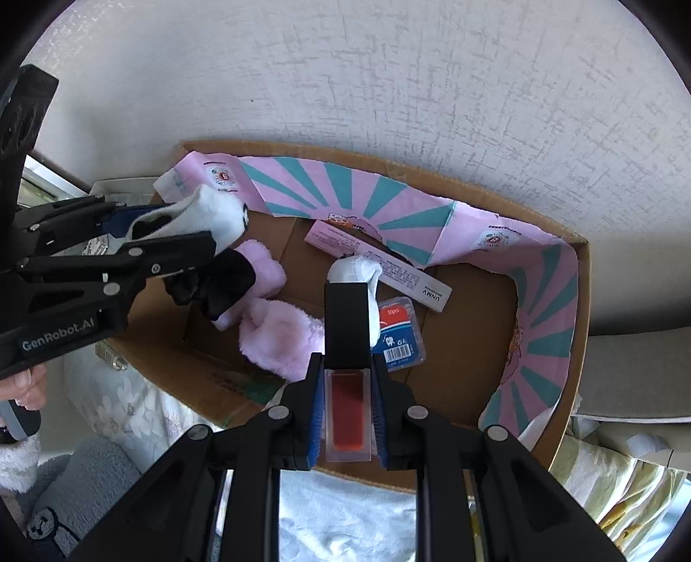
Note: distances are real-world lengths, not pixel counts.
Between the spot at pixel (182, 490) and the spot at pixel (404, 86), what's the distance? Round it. 17 centimetres
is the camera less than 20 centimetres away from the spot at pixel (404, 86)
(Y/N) Y
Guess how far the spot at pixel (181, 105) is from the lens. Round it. 12 centimetres
